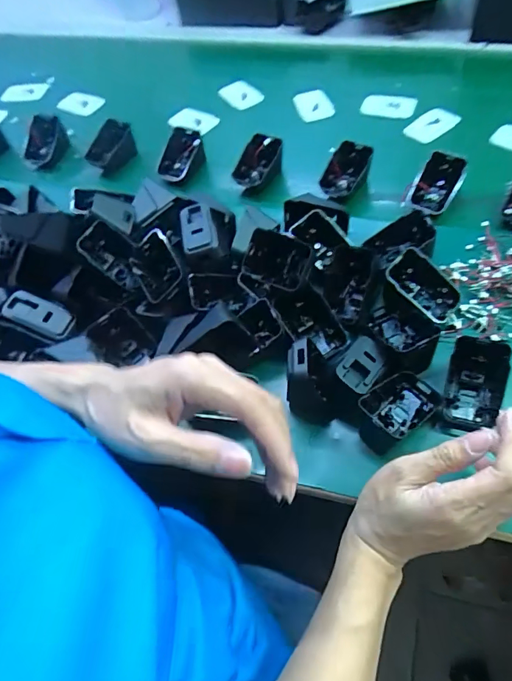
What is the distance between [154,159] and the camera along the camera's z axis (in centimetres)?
65.9

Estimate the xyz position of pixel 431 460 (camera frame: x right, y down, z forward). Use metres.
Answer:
(0.116, 0.079, 0.282)

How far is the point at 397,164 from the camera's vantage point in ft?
1.958

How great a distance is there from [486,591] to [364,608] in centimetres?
79.9

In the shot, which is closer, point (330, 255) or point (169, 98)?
point (330, 255)

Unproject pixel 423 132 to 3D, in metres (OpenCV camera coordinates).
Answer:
(0.223, -0.274, 0.584)

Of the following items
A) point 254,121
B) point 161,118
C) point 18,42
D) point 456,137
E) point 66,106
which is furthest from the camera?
point 18,42

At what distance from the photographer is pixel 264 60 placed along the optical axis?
0.770 metres

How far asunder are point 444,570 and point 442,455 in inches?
31.69

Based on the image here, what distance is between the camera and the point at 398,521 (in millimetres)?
280

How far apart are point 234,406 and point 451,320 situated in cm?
24.7

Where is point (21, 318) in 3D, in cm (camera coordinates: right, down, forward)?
(-22.3, -2.0, 45.2)

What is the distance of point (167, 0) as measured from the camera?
35.74 inches

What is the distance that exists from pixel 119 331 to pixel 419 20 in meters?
0.742

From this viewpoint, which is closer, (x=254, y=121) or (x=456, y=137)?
(x=456, y=137)

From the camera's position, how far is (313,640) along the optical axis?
272 millimetres

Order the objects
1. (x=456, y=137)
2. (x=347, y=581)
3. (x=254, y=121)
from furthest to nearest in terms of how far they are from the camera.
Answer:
(x=254, y=121) > (x=456, y=137) > (x=347, y=581)

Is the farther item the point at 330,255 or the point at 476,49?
the point at 476,49

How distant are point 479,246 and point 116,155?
488 millimetres

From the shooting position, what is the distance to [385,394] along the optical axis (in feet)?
1.184

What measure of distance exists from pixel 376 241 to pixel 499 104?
349 millimetres

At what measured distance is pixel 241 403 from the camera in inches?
9.44

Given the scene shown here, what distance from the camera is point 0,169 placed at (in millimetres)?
674
